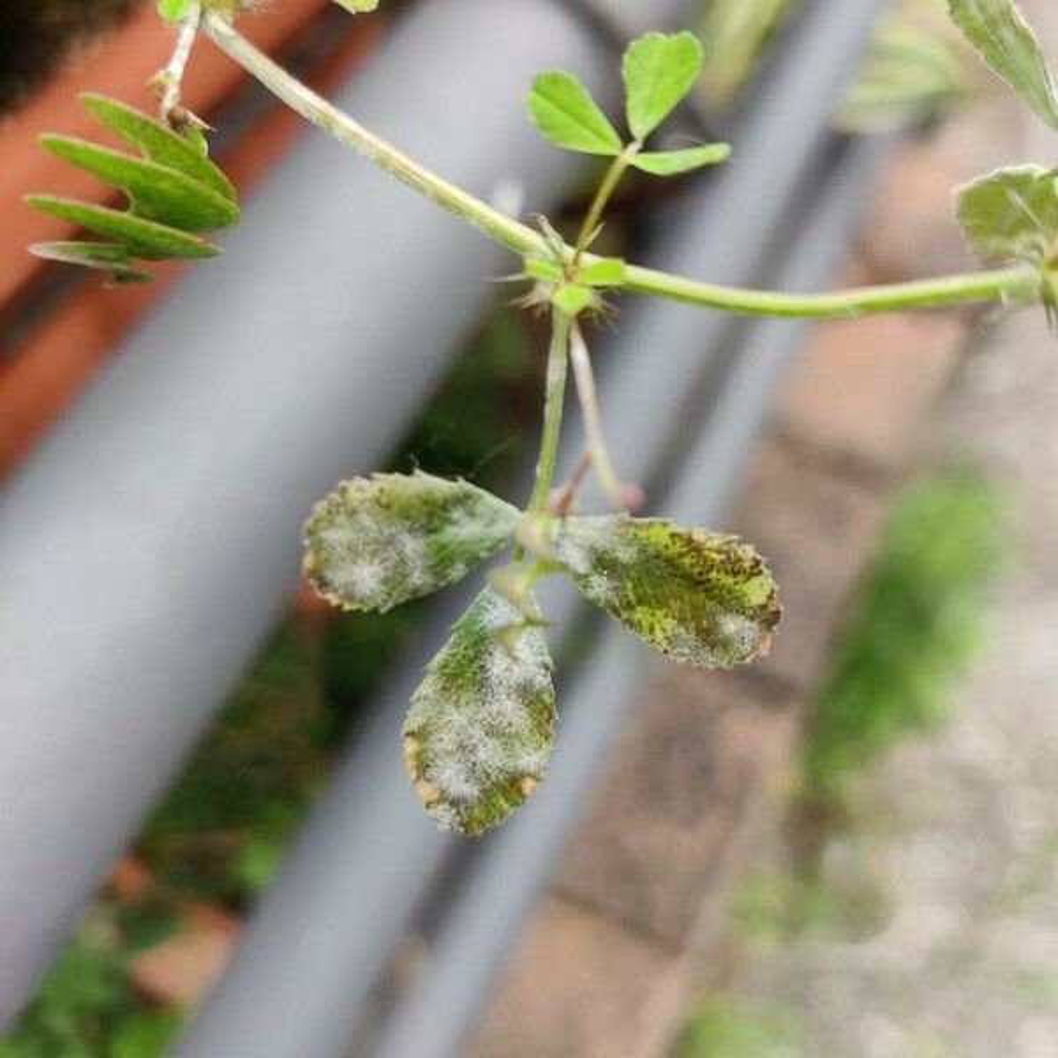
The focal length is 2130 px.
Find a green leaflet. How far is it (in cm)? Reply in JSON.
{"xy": [482, 720], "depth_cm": 12.5}
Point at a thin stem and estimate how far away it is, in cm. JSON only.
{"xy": [633, 274], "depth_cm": 12.6}
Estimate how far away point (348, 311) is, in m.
0.174
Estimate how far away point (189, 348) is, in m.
0.169
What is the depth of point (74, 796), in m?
0.154
